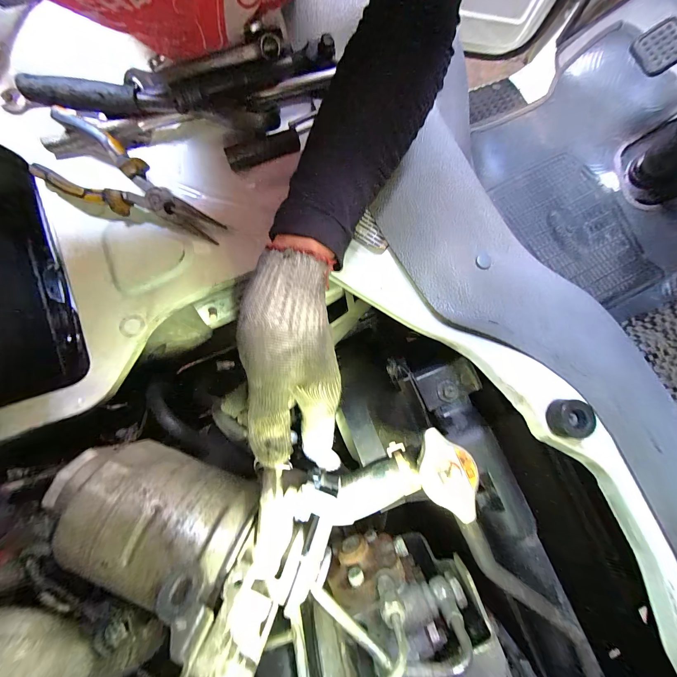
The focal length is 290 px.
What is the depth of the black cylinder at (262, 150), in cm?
31.3
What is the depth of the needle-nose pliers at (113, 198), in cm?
28.1
